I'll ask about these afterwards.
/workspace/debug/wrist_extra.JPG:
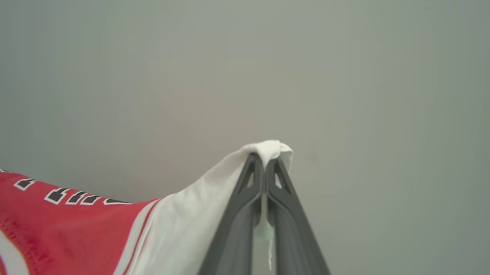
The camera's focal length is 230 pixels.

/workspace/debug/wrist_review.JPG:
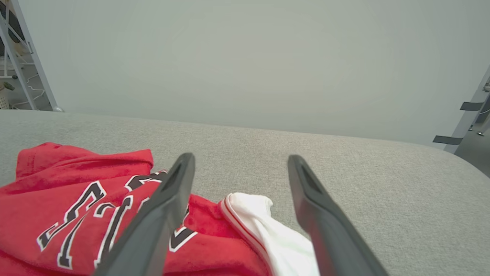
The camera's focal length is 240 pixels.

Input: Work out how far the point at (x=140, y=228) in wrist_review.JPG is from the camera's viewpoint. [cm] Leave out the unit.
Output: 7.0
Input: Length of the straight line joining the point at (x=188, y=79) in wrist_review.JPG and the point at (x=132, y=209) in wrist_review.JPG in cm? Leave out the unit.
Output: 49.5
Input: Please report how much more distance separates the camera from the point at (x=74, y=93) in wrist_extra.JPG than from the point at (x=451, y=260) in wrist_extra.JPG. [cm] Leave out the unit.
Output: 12.7
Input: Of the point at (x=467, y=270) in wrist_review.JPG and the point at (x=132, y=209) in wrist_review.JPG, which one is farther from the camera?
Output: point at (x=467, y=270) in wrist_review.JPG
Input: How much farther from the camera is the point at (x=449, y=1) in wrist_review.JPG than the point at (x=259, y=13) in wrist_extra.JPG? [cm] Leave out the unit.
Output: 16.3
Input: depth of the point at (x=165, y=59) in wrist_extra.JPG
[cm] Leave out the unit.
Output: 33.1
